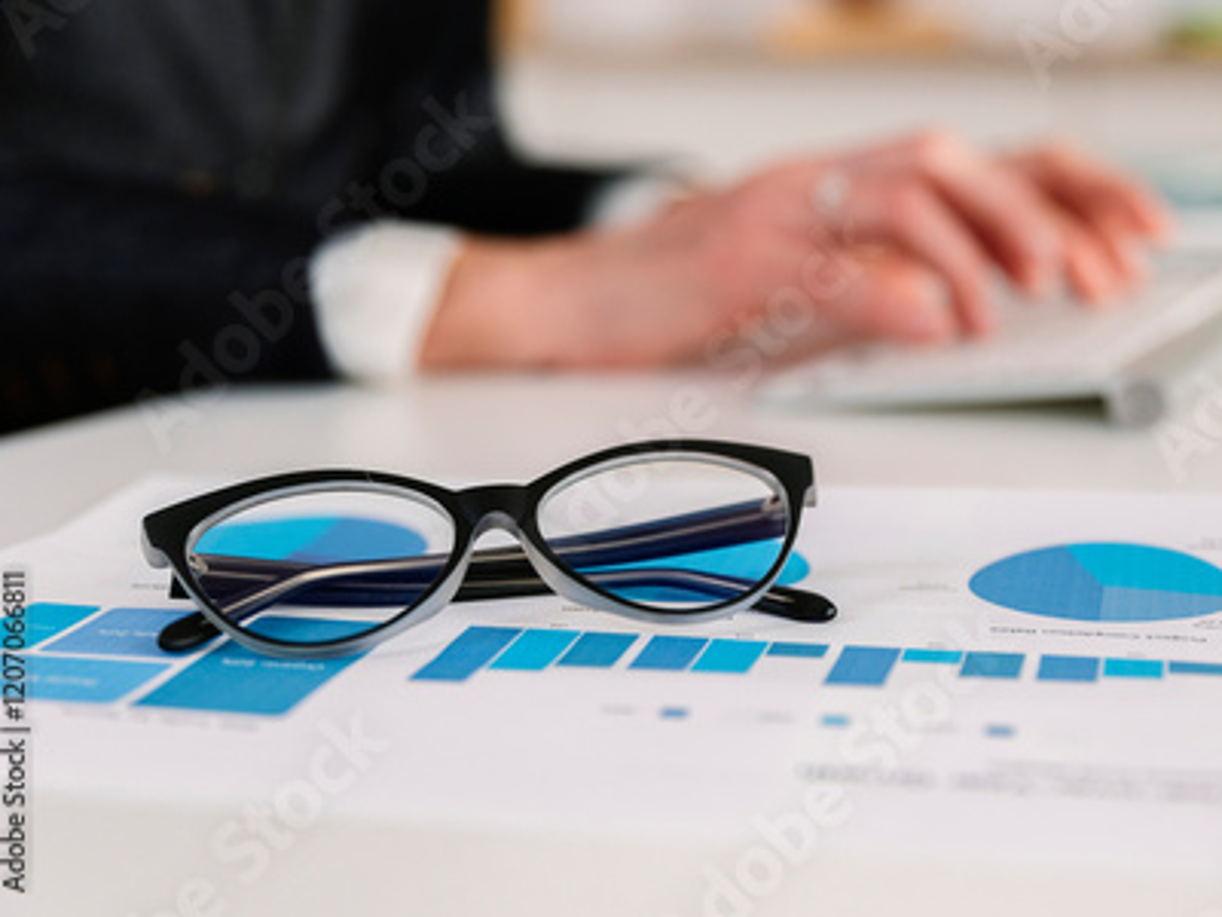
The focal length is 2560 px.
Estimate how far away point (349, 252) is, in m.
0.82
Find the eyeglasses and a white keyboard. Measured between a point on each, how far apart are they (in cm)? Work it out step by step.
Eyeglasses: pixel (432, 557), depth ~ 52.6 cm
White keyboard: pixel (1037, 343), depth ~ 80.8 cm
Offset across the image ~ 16.5 cm
Depth offset = 80.8 - 52.6 = 28.2 cm
Distance = sqrt(offset across the image**2 + depth offset**2) = sqrt(16.5**2 + 28.2**2) = 32.7 cm
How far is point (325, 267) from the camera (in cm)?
80.9
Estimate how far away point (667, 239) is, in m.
0.86
